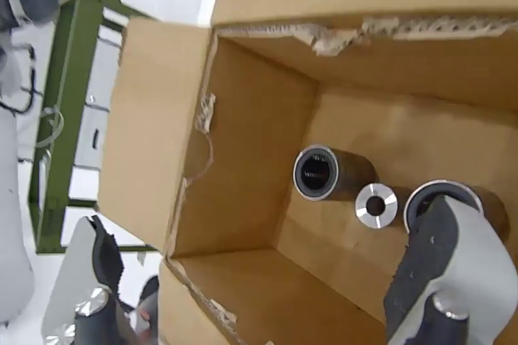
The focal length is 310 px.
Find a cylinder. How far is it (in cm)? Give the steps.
Pixel: (323, 163)
Edges: (293, 173), (376, 173)
Size in the image = 376 - 293 = 83 px
Physical size ≈ 8.6 cm
Distance from the camera = focal length · physical size / size in the image = 310 · 8.6 / 83 = 32.1 cm
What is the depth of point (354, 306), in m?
0.32
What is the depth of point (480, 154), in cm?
24.8
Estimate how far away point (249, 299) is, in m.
0.29
